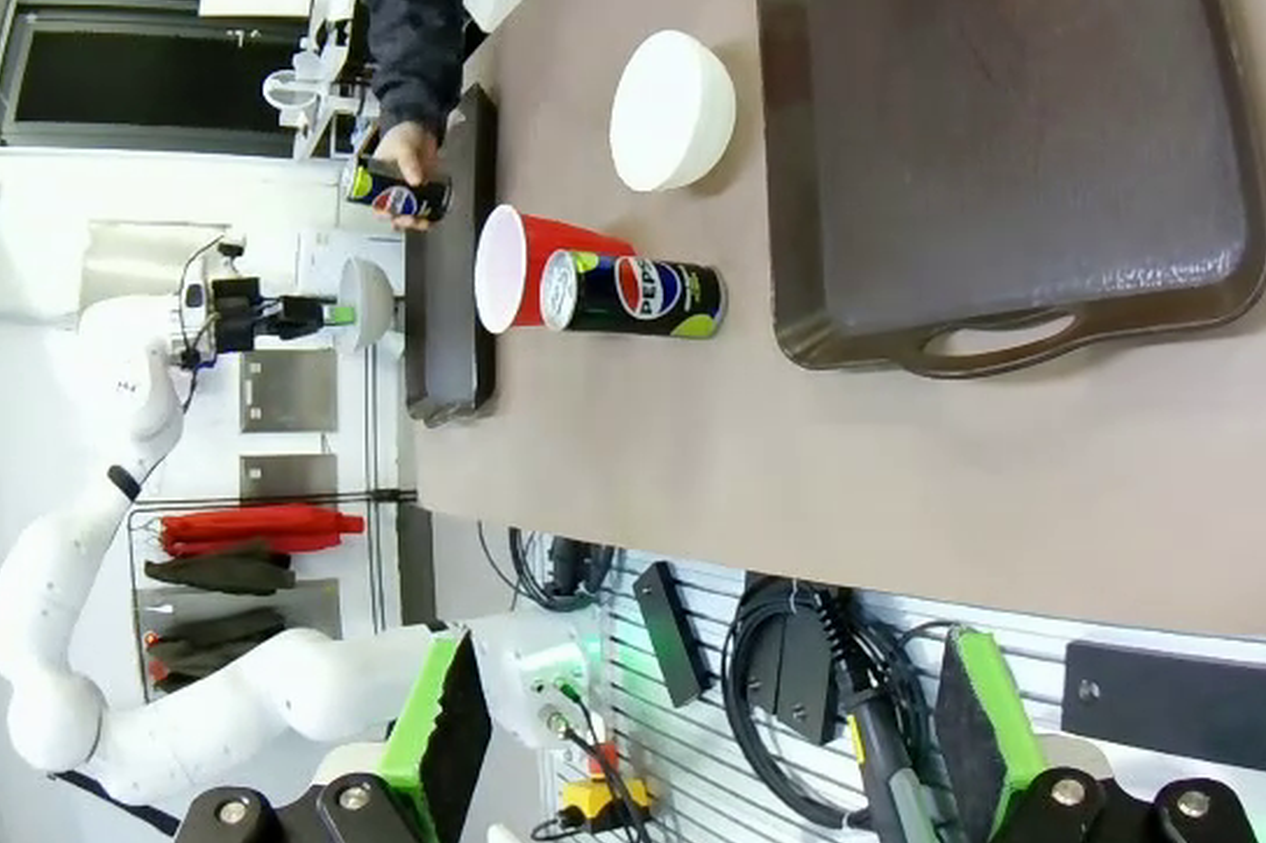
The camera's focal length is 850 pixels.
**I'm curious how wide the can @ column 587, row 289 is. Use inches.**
1.9

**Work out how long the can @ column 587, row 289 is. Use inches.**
4.9

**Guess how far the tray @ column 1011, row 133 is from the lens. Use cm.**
37.3

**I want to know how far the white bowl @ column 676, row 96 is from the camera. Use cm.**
53.1

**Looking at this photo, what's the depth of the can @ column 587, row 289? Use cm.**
50.7

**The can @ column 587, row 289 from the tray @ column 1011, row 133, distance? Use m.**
0.263

